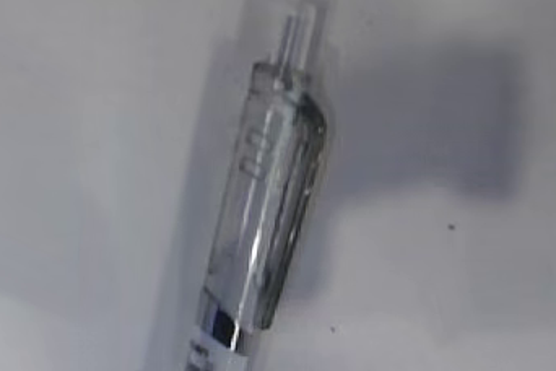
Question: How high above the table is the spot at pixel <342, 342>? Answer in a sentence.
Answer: Relative to the table, the height of the spot at pixel <342, 342> is 0.0 cm.

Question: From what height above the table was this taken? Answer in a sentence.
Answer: The lens's height over the table is 15.1 cm.

